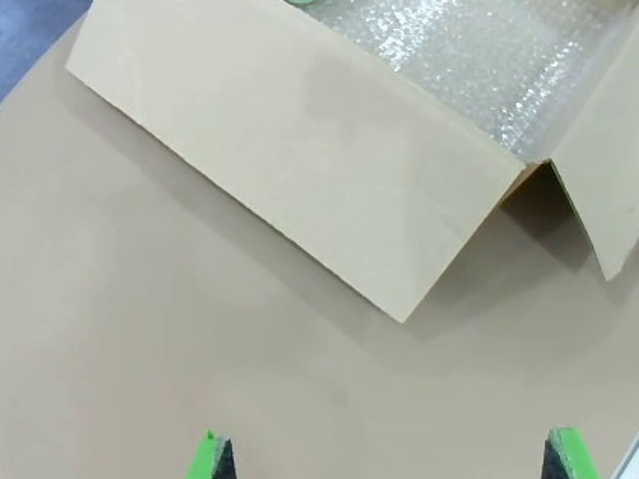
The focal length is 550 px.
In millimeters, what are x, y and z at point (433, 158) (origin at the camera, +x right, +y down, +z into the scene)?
(68, -50, 325)

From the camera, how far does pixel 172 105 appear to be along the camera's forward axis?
37.8cm

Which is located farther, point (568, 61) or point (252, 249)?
point (568, 61)

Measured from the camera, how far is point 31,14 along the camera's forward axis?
5.233 feet

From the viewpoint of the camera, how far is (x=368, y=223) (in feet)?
1.139

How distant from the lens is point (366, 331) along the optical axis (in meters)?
0.382

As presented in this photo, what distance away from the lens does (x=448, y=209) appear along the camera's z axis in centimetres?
32.8

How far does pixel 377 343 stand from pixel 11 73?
1.673 meters

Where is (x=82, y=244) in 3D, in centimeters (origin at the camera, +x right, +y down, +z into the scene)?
(-18.1, 0.1, 39.6)

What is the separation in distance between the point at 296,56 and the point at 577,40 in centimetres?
26.9

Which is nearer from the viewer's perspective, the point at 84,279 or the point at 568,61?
the point at 84,279

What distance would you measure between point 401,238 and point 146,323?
190 millimetres

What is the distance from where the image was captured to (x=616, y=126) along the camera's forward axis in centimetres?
32.7

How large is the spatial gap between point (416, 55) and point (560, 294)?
0.223m

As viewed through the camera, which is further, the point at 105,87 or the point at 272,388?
the point at 105,87

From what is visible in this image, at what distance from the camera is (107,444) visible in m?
0.358

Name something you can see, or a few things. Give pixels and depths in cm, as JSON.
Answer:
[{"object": "cardboard box", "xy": [322, 150], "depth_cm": 34.7}]

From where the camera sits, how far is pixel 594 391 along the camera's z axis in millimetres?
371
